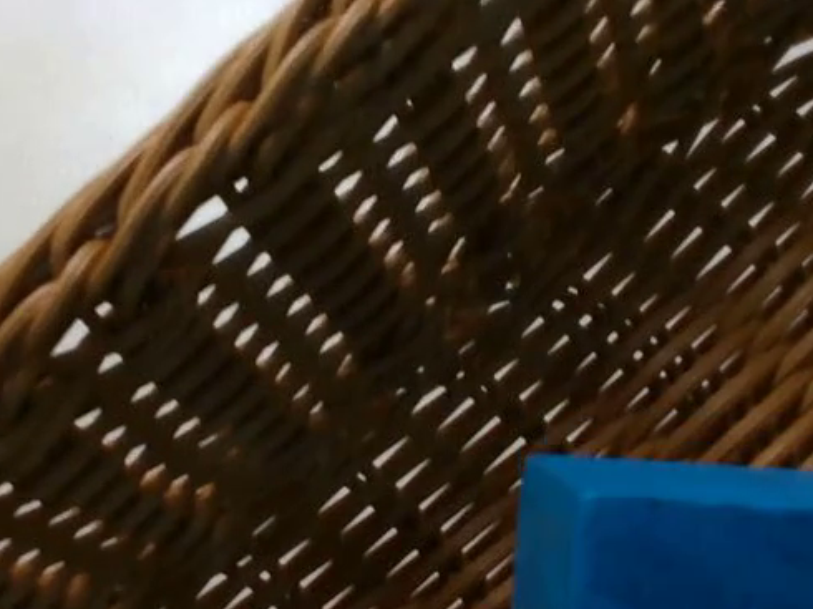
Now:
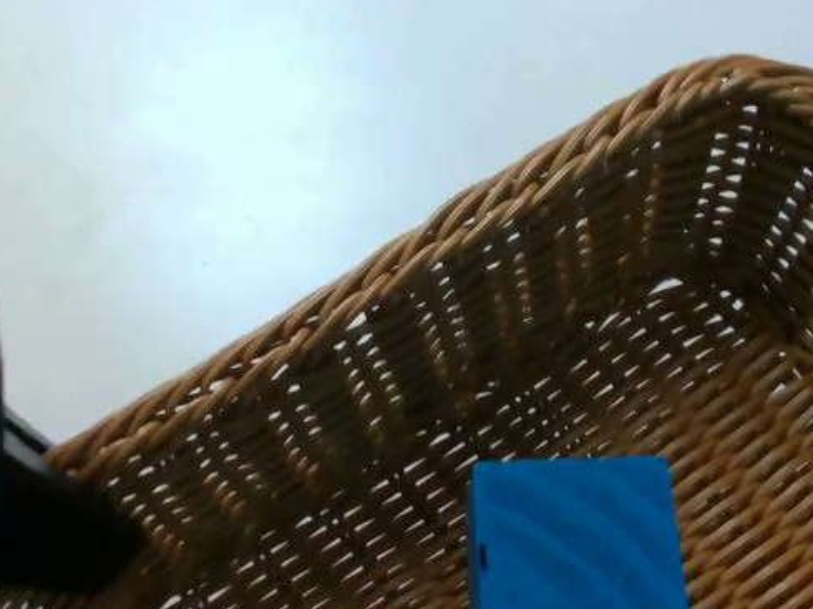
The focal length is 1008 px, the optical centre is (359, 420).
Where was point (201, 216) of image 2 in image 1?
[98, 117]
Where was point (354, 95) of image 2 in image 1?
out of view
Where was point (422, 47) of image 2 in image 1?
out of view
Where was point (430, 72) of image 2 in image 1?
out of view
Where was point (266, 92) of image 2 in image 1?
out of view
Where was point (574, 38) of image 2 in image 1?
out of view
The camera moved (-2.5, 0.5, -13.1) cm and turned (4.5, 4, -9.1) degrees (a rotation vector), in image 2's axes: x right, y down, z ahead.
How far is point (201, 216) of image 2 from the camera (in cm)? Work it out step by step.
Same point in image 1: (98, 117)
Lens distortion: small
With the camera's turn undone = (98, 117) rotated by (-4.5, -4, 9.1) degrees = (74, 154)
Disparity in x = 74 - 201 = -127 px
Pixels from centre = 74 - 359 = -285 px
Depth = (focal length × move right - pixels from centre × move ahead) / disparity = (1008 × (-2.5) - (-285) × (-13.1)) / (-127) = (-2520 - 3733.5) / (-127) = -6253.5 / (-127) = 49.2 cm
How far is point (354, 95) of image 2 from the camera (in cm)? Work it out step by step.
Same point in image 1: out of view, so can't triangulate
Depth by eye ≈ 51.7 cm
